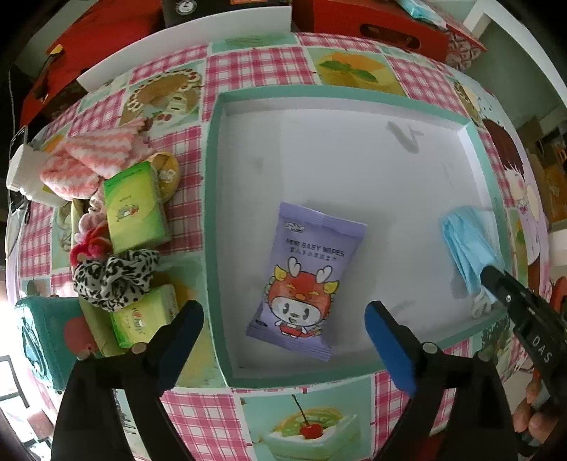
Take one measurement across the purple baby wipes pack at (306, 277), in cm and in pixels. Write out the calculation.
Real size ≈ 9.9 cm
Edges: (286, 349), (324, 213)
Apparent size = √((324 − 286)² + (349 − 213)²) = 141 px
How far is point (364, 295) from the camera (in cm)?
15.7
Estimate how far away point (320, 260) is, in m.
0.141
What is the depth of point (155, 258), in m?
0.122
